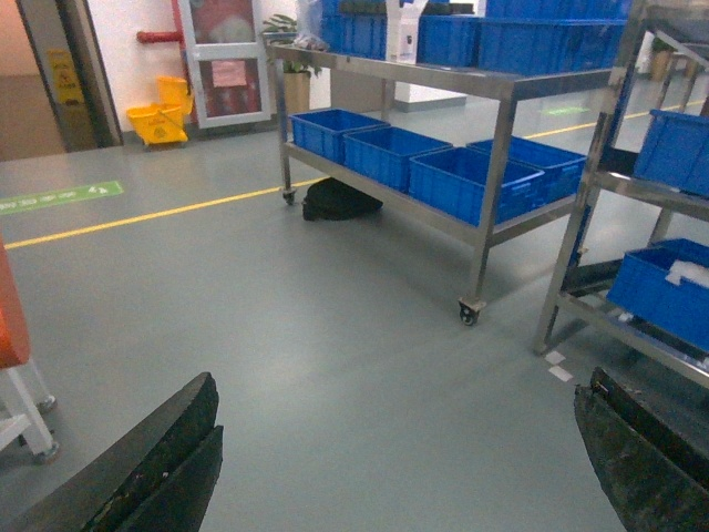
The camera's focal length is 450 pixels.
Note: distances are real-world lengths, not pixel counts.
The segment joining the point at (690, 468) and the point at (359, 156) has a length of 2.055 m.
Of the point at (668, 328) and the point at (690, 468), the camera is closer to the point at (690, 468).
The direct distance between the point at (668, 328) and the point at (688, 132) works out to 0.555 m.
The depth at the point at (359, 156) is 2.041 m.
